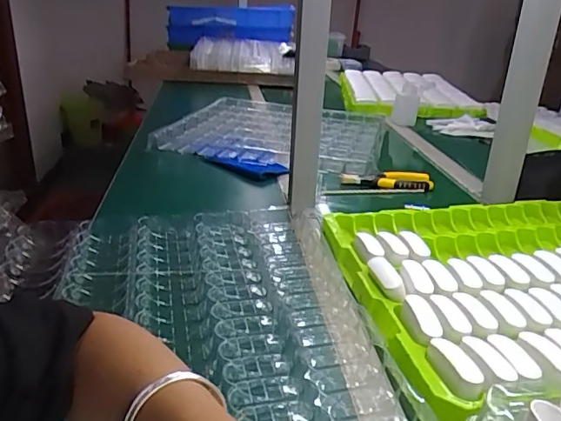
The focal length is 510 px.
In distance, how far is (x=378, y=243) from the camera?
64.4 centimetres

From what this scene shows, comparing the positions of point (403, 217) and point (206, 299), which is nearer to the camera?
point (206, 299)

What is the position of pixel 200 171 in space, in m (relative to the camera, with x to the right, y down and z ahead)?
(-0.161, -0.078, 1.014)

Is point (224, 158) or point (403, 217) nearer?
point (403, 217)

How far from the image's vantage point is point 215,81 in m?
1.764

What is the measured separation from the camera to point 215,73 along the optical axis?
5.767 feet

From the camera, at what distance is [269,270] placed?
634 mm

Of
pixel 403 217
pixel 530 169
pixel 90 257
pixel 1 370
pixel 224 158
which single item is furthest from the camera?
pixel 224 158

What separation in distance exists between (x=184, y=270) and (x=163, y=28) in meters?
1.971

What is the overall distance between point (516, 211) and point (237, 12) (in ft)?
6.088

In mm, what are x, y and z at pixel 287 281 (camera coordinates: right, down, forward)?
(8, 86, 613)

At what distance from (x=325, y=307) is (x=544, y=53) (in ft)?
1.540

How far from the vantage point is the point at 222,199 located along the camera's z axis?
0.967m

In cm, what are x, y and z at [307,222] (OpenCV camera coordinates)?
(4.0, 1.8, 75.8)

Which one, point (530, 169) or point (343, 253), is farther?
point (530, 169)

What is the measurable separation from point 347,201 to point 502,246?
0.981ft

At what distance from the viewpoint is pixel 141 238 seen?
657mm

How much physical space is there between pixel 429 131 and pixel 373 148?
387 mm

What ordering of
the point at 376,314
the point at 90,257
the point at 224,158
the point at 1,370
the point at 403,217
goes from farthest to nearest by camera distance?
the point at 224,158 > the point at 403,217 > the point at 90,257 > the point at 376,314 > the point at 1,370

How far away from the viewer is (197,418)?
0.810ft

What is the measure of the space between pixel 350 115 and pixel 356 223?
65.8 cm

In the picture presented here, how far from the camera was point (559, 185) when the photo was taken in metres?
0.922

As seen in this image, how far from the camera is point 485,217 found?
0.786 meters
